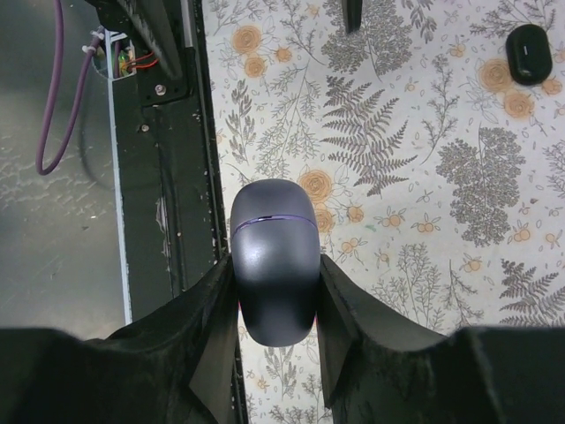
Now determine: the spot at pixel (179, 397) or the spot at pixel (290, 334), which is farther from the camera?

The spot at pixel (290, 334).

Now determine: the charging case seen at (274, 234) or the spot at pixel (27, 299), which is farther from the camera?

The spot at pixel (27, 299).

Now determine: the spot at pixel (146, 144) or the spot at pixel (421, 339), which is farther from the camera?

The spot at pixel (146, 144).

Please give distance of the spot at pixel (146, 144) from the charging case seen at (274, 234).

0.439 m.

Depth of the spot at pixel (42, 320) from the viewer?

0.495 m.

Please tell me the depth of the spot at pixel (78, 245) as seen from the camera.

0.499 m.

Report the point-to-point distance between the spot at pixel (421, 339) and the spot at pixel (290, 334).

0.058 m.

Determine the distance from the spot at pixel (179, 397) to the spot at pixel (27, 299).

0.554 m.

